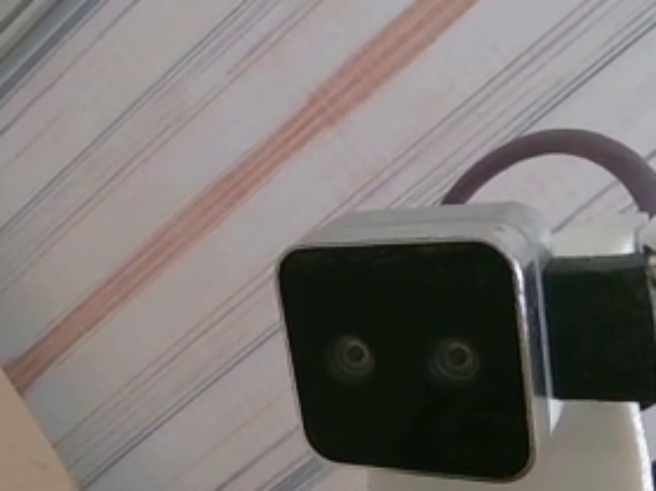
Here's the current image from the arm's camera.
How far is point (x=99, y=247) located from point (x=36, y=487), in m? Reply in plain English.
Measured in 3D, the distance from point (x=99, y=247) to point (x=36, y=487) is 0.233m.
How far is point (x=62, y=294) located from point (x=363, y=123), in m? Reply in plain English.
Measured in 3D, the distance from point (x=62, y=294) to point (x=363, y=123) is 0.306m.
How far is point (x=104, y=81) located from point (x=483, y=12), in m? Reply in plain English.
Measured in 3D, the distance from point (x=104, y=81) to point (x=483, y=12) is 0.329m.
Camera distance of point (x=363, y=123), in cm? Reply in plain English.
Point (x=363, y=123) sits 76.4cm from the camera.
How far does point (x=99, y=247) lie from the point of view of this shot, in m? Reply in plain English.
Along the camera's viewing axis, point (x=99, y=247) is 0.805m out.
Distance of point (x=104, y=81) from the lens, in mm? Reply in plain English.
In camera coordinates, point (x=104, y=81) has a depth of 820mm.
